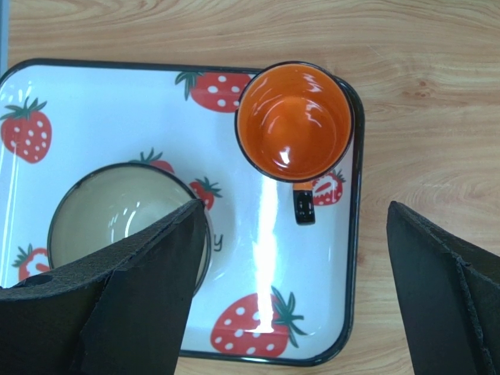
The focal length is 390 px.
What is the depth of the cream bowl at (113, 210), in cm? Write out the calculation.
True span ≈ 11.0 cm
Edge pixels: (49, 232), (173, 175)
Apparent span = √((173 - 49)² + (232 - 175)²) = 136 px
Distance = focal length · true span / apparent span = 390 · 11.0 / 136 = 31.5 cm
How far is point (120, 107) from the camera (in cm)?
37.6
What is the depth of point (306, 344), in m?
0.352
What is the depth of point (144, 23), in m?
0.383
